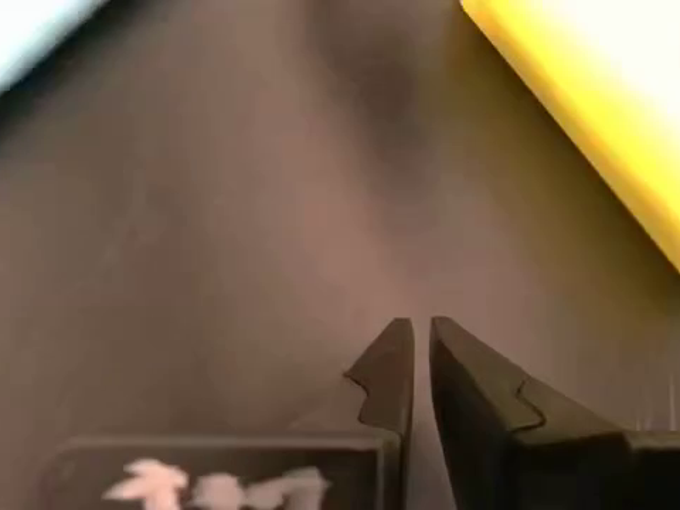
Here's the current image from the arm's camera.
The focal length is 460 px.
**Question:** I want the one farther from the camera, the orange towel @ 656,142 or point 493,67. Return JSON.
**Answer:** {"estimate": "point 493,67"}

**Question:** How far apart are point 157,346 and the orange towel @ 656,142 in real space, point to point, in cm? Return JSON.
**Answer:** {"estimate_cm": 17.7}

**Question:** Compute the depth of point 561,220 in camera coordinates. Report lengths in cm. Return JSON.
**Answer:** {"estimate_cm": 16.2}

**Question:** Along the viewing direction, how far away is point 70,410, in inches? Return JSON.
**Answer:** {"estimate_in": 5.6}

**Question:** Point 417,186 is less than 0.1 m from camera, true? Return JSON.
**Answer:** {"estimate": false}

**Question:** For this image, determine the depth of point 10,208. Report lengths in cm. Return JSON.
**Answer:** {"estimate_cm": 16.3}

